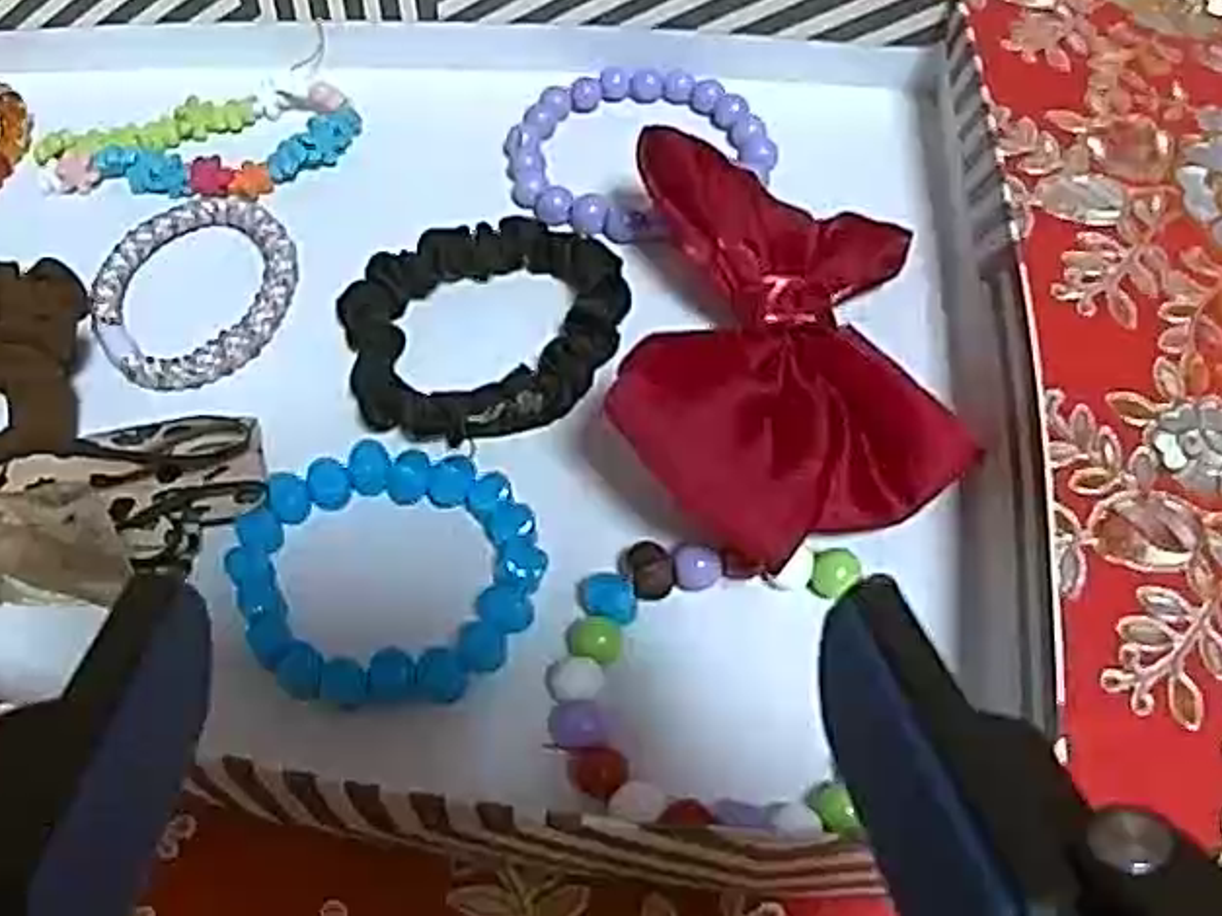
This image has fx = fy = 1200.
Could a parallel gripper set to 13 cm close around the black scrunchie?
yes
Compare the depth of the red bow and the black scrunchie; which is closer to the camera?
Should be the red bow.
